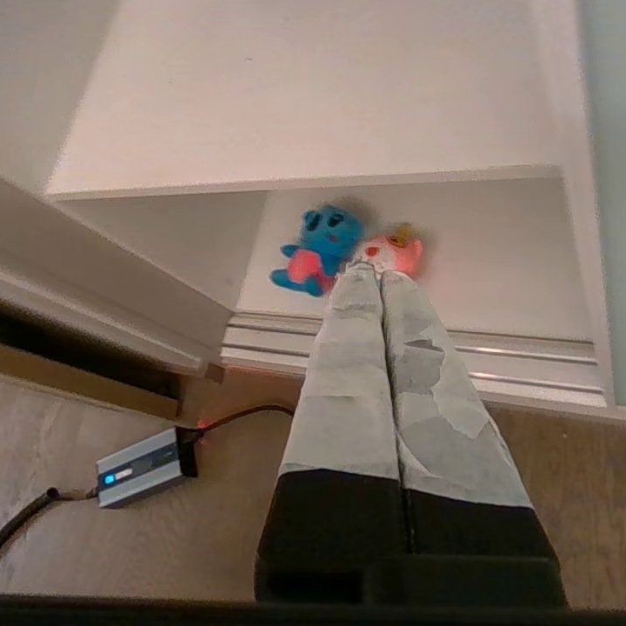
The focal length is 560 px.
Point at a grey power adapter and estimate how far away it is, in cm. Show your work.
Location: (145, 468)
Edge pixels: (139, 442), (158, 491)
Span in the image = sqrt((158 - 139)^2 + (491 - 442)^2) = 53 px
Actual span ≈ 11.2 cm
Distance = focal length * actual span / span in the image = 560 * 11.2 / 53 = 118.3 cm
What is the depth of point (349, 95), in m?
0.555
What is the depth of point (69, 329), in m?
0.987
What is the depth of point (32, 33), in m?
0.720
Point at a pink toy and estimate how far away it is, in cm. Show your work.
Location: (389, 253)
Edge pixels: (360, 246), (422, 251)
Span in the image = sqrt((422 - 360)^2 + (251 - 246)^2) = 62 px
Actual span ≈ 10.3 cm
Distance = focal length * actual span / span in the image = 560 * 10.3 / 62 = 93.0 cm
